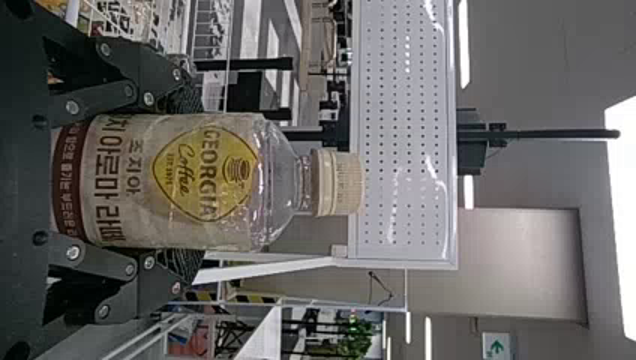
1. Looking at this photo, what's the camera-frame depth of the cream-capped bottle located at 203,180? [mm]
That's 114 mm.
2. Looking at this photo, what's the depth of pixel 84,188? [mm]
That's 114 mm.
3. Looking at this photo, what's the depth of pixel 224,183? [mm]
That's 114 mm.
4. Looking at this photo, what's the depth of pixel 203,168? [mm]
That's 114 mm.
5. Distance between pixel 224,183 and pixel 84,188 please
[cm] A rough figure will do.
Roughly 5 cm.
